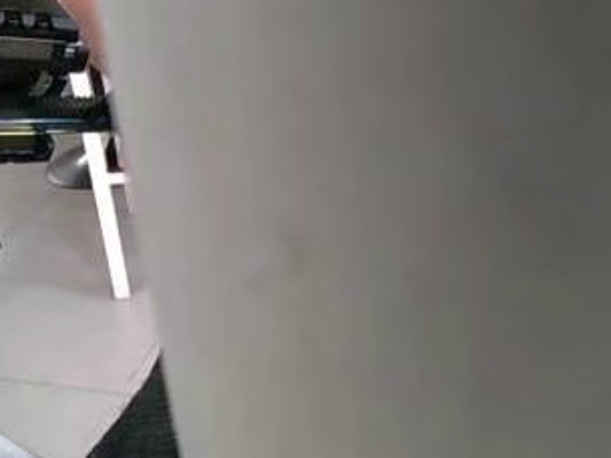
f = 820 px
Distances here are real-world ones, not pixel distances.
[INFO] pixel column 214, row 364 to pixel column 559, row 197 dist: 1.1 in.
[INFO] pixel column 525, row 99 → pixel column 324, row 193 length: 0.5 in.
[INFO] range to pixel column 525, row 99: 1.6 in.
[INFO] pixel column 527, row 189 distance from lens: 1.7 in.
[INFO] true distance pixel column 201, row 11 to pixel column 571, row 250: 1.0 in.
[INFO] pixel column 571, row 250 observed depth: 1.7 in.
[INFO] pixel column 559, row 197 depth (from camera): 1.7 in.
